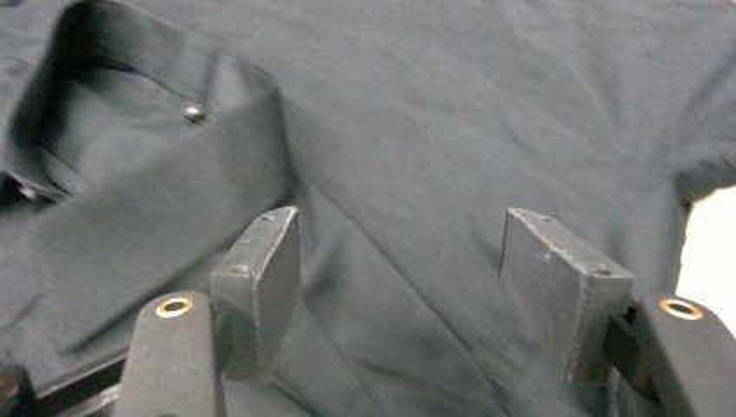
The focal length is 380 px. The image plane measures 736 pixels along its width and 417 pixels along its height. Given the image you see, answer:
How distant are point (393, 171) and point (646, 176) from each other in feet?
0.38

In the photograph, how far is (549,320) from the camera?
7.8 cm

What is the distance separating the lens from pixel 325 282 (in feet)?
0.51

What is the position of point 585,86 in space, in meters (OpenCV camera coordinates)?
(0.119, -0.066, 0.204)

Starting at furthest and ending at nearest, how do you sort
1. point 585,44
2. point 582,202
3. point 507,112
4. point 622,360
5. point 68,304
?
point 585,44 → point 507,112 → point 582,202 → point 68,304 → point 622,360

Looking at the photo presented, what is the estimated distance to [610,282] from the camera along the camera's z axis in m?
0.07

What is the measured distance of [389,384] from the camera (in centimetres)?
13.4

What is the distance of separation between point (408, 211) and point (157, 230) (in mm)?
105

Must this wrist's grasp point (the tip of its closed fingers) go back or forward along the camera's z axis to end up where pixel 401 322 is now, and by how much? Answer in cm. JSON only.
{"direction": "forward", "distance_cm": 3.2}

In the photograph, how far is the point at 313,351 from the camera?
14.2 cm

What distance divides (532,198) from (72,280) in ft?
0.61

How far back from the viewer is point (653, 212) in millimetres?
163

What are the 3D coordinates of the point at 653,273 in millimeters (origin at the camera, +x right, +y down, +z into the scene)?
(114, 26, 149)

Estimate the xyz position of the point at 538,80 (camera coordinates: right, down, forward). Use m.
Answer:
(0.095, -0.071, 0.208)

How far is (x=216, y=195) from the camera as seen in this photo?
162mm

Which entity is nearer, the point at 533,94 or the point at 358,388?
the point at 358,388

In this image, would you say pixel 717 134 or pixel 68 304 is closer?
pixel 68 304

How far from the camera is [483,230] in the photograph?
0.16 metres

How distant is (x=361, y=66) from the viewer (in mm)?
222

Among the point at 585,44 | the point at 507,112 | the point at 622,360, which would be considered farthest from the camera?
the point at 585,44

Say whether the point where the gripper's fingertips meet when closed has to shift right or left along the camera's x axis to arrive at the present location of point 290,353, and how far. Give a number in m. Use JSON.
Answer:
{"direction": "left", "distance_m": 0.038}

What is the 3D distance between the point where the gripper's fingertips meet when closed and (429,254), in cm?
5.0

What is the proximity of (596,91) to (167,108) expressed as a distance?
234 millimetres

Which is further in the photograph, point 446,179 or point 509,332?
point 446,179

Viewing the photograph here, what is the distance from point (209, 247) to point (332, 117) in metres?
0.09

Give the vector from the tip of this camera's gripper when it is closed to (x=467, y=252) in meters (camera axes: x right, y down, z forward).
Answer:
(0.033, 0.012, 0.045)

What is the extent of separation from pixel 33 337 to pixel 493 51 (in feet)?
0.85
